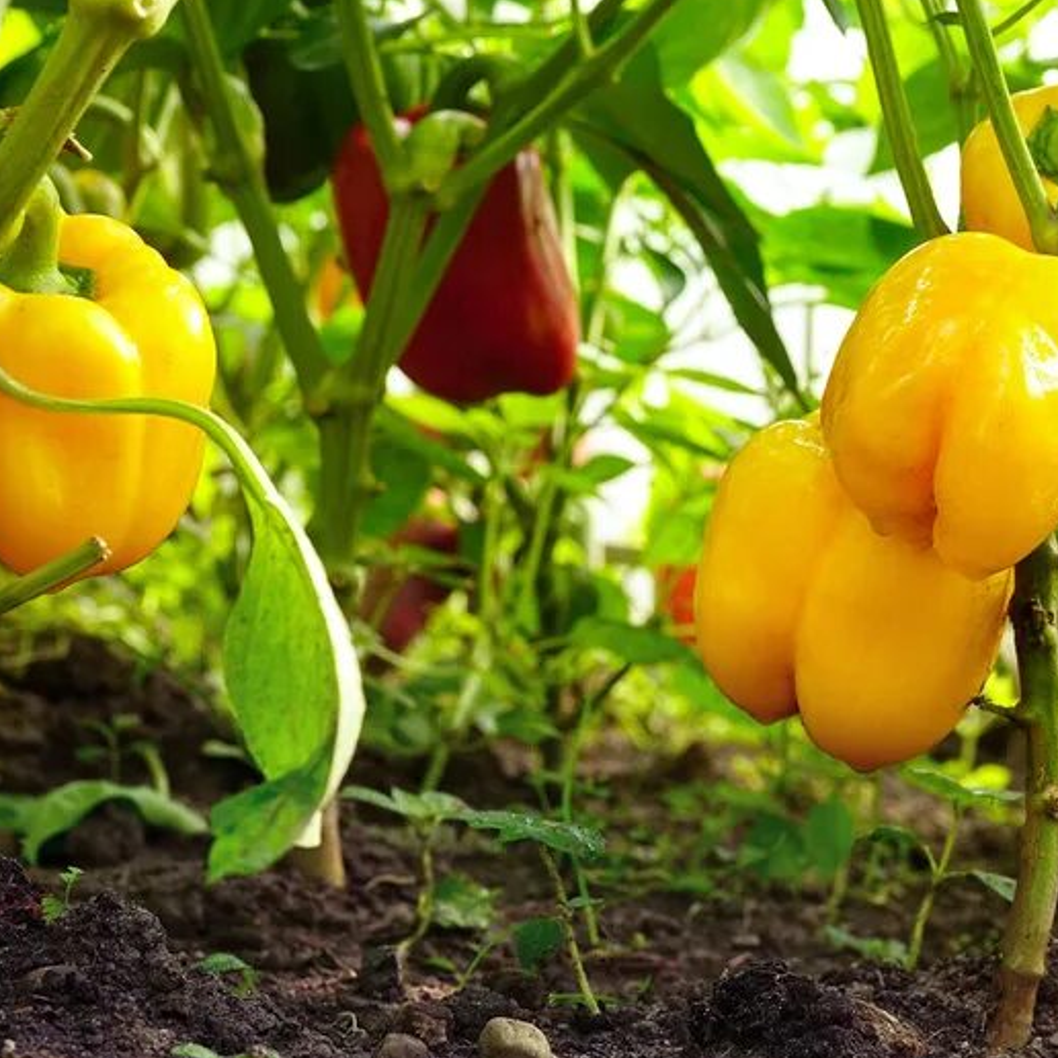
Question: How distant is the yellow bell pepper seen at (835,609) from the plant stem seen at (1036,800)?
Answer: They're about 7.5 centimetres apart.

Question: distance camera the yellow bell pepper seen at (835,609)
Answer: I'd say 90.8 centimetres.

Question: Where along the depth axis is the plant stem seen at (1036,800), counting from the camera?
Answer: The plant stem seen at (1036,800) sits about 92.0 centimetres away.

